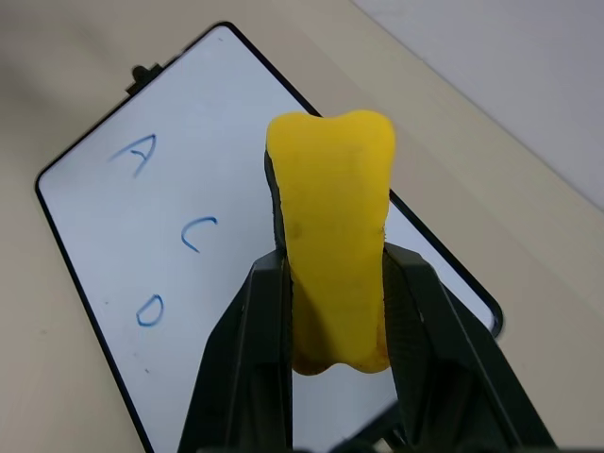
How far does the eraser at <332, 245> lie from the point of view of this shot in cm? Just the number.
8.9

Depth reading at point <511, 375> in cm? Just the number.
6.2

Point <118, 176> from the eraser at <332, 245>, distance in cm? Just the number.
22.7

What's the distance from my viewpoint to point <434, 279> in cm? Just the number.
7.6

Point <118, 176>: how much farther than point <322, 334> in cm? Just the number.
17.7

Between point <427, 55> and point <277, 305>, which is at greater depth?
point <427, 55>

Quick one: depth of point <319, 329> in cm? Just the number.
8.9

